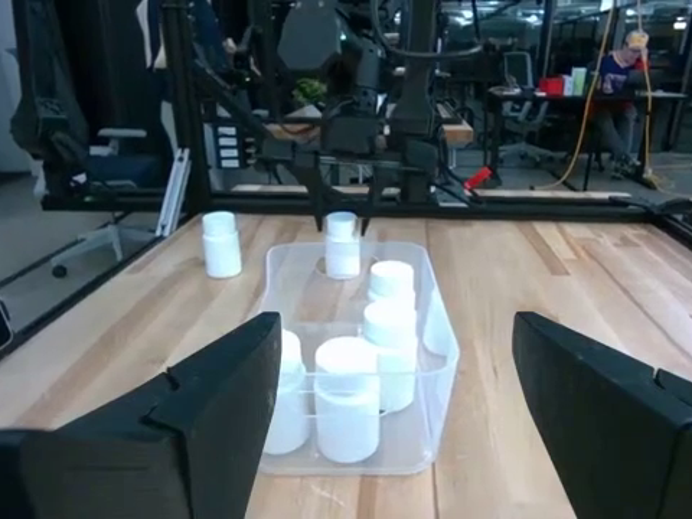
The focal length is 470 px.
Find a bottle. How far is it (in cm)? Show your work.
Location: (219, 229)
Opposite edges: (219, 212), (224, 278)
Apparent span = √((224 − 219)² + (278 − 212)²) = 66 px
Real span ≈ 7.6 cm
Distance = focal length × real span / apparent span = 470 × 7.6 / 66 = 54.1 cm
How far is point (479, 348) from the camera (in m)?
0.41
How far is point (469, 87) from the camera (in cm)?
355.2
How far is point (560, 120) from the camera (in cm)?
346.8
